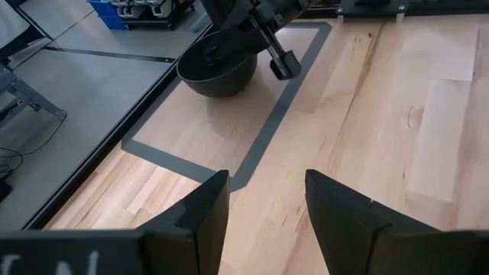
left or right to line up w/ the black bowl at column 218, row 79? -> Left.
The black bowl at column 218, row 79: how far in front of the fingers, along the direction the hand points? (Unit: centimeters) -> 30.1 cm.
